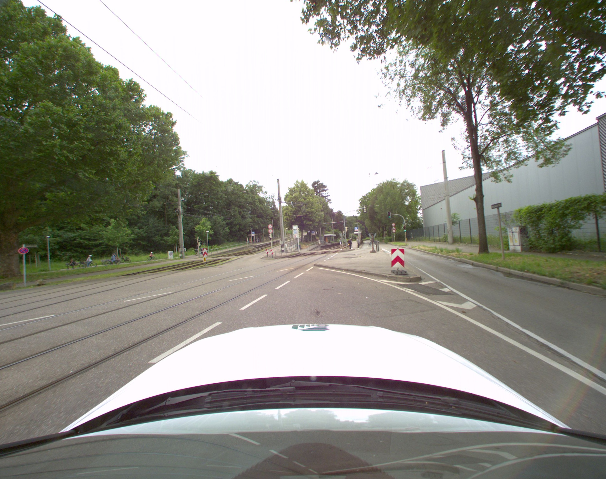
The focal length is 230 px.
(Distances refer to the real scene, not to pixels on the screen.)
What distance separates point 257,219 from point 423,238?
150ft

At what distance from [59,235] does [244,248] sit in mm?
29898

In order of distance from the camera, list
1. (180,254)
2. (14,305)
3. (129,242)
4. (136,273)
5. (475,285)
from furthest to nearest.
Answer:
1. (129,242)
2. (180,254)
3. (136,273)
4. (14,305)
5. (475,285)

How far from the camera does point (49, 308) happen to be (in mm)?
7197

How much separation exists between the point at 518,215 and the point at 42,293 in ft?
90.5

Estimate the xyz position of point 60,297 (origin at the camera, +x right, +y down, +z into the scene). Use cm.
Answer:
(-1003, 239, 922)

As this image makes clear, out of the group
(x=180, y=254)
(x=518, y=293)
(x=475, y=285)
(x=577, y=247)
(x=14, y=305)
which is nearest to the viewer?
(x=518, y=293)

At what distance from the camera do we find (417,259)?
15068 mm

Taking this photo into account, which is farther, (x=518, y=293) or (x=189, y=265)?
(x=189, y=265)

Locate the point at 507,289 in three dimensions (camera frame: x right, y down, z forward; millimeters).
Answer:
(5595, 1420, 6341)

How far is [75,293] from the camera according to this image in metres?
10.3

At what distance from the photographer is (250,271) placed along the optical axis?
13.9m

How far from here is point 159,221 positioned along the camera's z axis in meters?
46.4

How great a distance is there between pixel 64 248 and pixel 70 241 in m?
1.20

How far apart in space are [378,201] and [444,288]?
164 feet

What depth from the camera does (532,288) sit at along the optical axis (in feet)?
21.1

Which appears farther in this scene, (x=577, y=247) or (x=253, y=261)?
(x=253, y=261)

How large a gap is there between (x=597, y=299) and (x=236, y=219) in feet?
192

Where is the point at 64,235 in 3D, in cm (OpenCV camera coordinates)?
(-3843, -41, 3597)

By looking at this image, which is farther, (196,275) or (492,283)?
(196,275)

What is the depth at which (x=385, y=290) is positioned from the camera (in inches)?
259

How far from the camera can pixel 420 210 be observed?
63.6m

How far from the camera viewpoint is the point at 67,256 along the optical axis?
35969 millimetres
